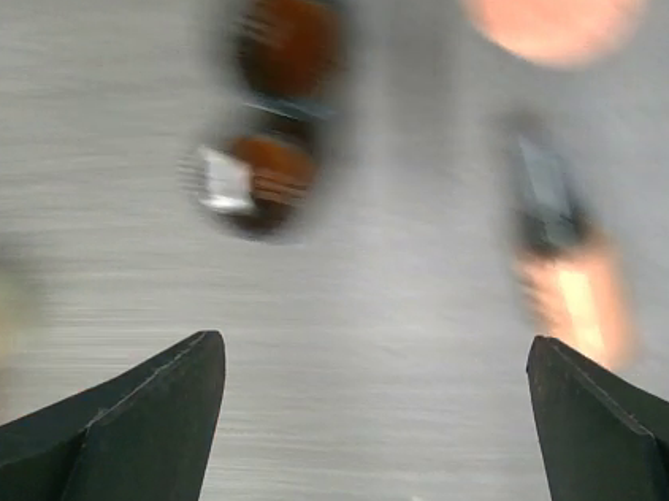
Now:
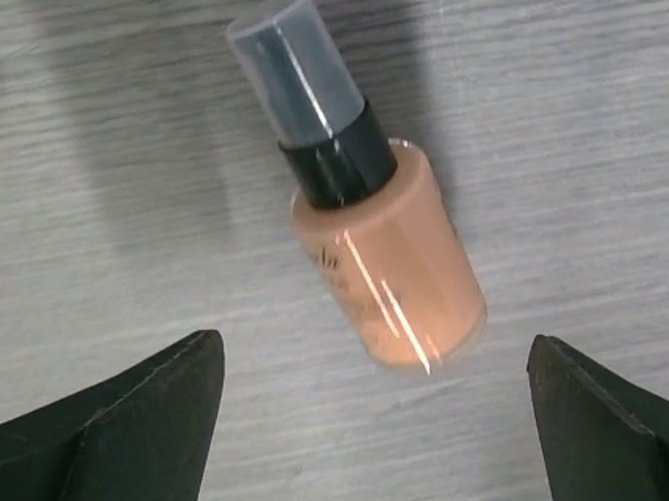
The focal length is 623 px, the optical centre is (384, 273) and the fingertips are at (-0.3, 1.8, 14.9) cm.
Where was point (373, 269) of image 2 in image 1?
[558, 295]
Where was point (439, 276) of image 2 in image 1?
[602, 316]
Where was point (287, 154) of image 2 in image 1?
[521, 218]
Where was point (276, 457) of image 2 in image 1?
[457, 449]
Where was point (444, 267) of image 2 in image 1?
[603, 307]
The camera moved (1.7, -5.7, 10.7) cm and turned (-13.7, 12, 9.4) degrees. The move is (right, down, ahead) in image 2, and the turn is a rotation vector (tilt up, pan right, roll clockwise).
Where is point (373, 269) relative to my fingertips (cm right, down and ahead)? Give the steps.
In image 1: (558, 295)
Lens distortion: small
With the camera's turn undone = (558, 295) rotated by (13.7, -12, -9.4) degrees = (415, 128)
Parallax in y = 128 - 269 = -141 px
Pixels from centre = 128 - 273 = -145 px
Depth = (focal length * move down - pixels from centre * move ahead) / parallax = (623 * (-5.7) - (-145) * 10.7) / (-141) = (-3551.1 - (-1551.5)) / (-141) = -1999.6 / (-141) = 14.2 cm
Right of the camera = (x - centre x) * depth / focal length = (373 - 384) * 14.2 / 623 = -0.3 cm
Down from the camera = (y - centre y) * depth / focal length = (269 - 273) * 14.2 / 623 = -0.1 cm
Offset = (right, down, depth) - fingertips = (-0.3, -0.1, 14.2) - (-0.3, 1.8, 14.9) = (0.0, -1.9, -0.7) cm
If I closed now, would that point be between the fingertips? maybe
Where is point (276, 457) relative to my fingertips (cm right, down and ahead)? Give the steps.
In image 1: (457, 449)
Lens distortion: small
With the camera's turn undone = (457, 449) rotated by (13.7, -12, -9.4) degrees = (340, 292)
Parallax in y = 292 - 457 = -165 px
Pixels from centre = 292 - 273 = 19 px
Depth = (focal length * move down - pixels from centre * move ahead) / parallax = (623 * (-5.7) - 19 * 10.7) / (-165) = (-3551.1 - 203.3) / (-165) = -3754.4 / (-165) = 22.8 cm
Right of the camera = (x - centre x) * depth / focal length = (276 - 384) * 22.8 / 623 = -4.0 cm
Down from the camera = (y - centre y) * depth / focal length = (457 - 273) * 22.8 / 623 = 6.7 cm
Offset = (right, down, depth) - fingertips = (-4.0, 6.7, 22.8) - (-0.3, 1.8, 14.9) = (-3.7, 4.9, 7.9) cm
If I closed now, would that point be between the fingertips? no
